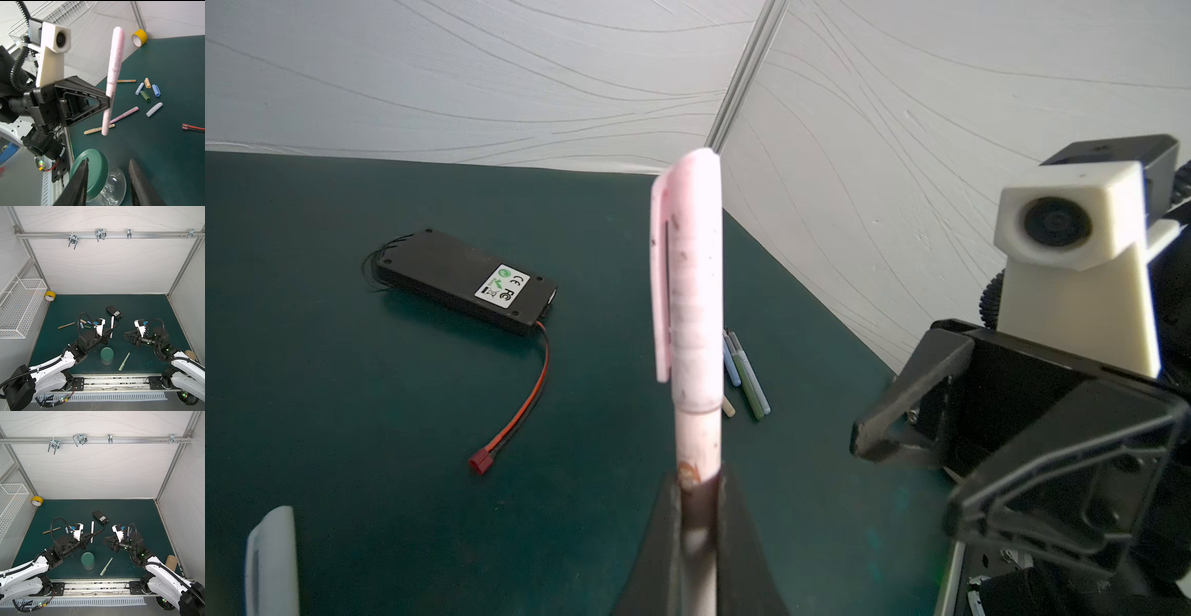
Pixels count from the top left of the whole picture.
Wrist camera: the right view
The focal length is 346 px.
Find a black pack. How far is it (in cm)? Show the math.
Pixel: (445, 272)
Edges: (451, 308), (474, 248)
Size in pixels = sqrt((474 - 451)^2 + (308 - 248)^2) = 64 px
Actual size ≈ 6.5 cm
Distance = focal length * actual size / size in pixels = 346 * 6.5 / 64 = 35.1 cm
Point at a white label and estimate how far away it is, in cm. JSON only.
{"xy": [504, 284], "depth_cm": 34.4}
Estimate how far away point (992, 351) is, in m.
0.158
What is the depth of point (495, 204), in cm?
46.0
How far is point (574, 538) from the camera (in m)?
0.249
